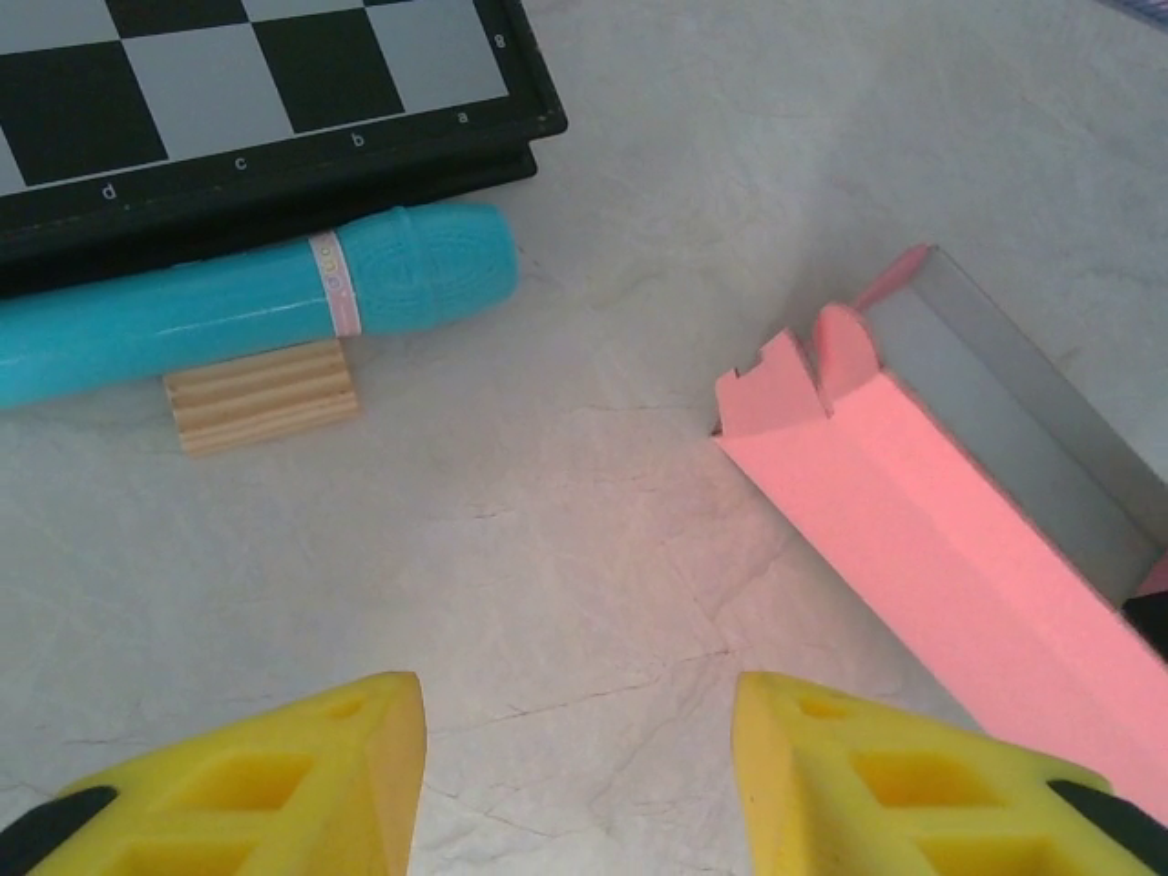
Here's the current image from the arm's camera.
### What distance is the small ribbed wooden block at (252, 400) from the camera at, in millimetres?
The depth is 250 millimetres.

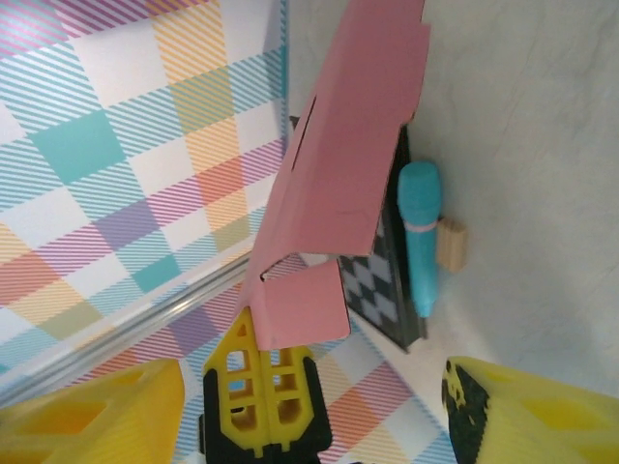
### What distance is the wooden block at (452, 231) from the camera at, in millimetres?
The depth is 410 millimetres.

